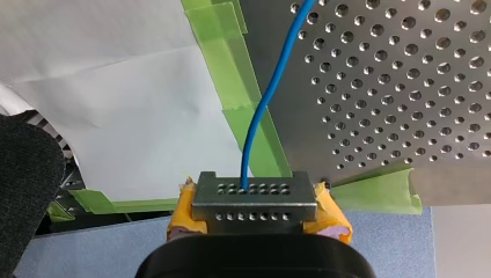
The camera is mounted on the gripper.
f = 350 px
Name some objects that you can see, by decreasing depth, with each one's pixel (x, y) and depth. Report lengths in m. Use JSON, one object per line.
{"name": "green tape", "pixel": [56, 212], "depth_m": 0.555}
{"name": "green tape", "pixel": [94, 202], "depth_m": 0.521}
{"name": "white paper sheet", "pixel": [134, 129], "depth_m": 0.385}
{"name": "green tape", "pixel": [268, 158], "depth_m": 0.360}
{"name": "white paper sheet", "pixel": [39, 39], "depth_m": 0.341}
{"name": "green tape", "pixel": [388, 192], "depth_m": 0.340}
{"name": "green tape", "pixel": [217, 30], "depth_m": 0.273}

